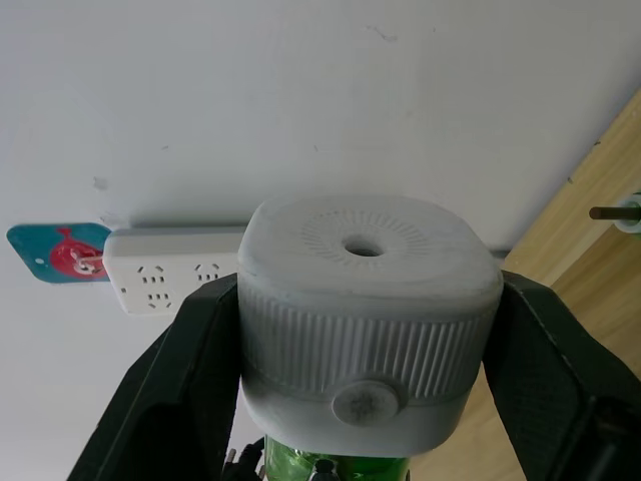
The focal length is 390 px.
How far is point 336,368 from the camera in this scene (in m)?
0.071

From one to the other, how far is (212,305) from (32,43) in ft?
0.678

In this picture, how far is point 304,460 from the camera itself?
0.289ft

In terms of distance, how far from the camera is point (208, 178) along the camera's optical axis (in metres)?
0.279

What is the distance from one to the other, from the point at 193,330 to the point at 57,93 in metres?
0.217

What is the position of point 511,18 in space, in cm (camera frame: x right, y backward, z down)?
(10.9, -22.0, -13.0)

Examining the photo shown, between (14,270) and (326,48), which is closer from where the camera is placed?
(326,48)

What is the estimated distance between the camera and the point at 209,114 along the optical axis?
0.789 feet

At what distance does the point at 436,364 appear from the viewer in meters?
0.072

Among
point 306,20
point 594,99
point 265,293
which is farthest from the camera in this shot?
point 594,99

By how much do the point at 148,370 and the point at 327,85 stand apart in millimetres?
213

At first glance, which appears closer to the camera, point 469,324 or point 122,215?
point 469,324

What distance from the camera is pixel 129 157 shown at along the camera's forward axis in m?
0.255

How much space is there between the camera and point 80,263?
315mm

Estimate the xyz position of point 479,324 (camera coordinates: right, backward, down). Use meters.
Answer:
(0.029, -0.073, 0.015)

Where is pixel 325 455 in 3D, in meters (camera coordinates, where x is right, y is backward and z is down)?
(0.001, -0.086, 0.047)

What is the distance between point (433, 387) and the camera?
0.247ft

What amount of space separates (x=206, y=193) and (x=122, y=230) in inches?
2.60

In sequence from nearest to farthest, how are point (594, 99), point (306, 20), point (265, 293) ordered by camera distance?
point (265, 293)
point (306, 20)
point (594, 99)

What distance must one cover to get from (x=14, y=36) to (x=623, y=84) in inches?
14.59

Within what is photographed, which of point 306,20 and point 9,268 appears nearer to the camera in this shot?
point 306,20

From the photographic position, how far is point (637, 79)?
264 mm
